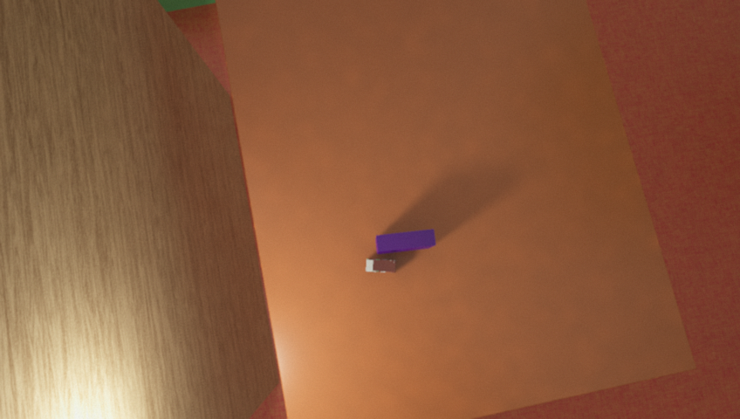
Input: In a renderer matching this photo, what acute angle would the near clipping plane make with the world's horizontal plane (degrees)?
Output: 8°.
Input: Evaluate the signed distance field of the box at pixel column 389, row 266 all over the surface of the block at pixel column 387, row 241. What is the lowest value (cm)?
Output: 1.2 cm.
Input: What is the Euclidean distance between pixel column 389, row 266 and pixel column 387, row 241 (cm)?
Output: 7.9 cm.
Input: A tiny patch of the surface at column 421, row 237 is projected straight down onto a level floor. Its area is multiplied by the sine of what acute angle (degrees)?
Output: 90°.
